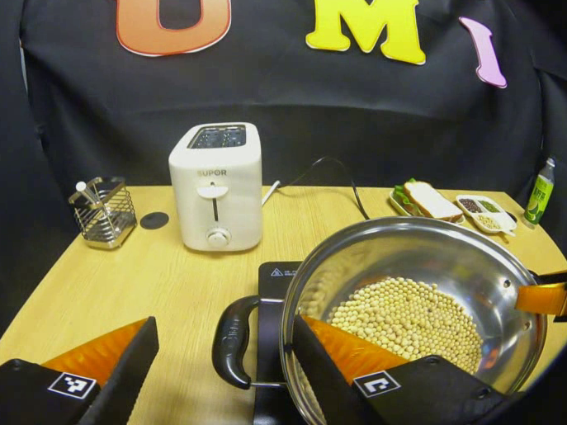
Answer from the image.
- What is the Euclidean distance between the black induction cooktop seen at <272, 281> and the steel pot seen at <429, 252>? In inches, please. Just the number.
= 6.9
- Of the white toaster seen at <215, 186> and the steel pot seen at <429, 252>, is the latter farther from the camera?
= No
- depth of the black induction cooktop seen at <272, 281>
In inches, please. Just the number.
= 10.6
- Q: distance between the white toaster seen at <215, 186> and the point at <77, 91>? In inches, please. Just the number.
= 18.8
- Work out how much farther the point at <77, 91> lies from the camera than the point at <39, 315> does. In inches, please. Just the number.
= 8.0
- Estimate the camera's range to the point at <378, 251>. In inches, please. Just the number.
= 9.7
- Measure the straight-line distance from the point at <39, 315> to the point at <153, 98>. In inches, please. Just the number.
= 20.2
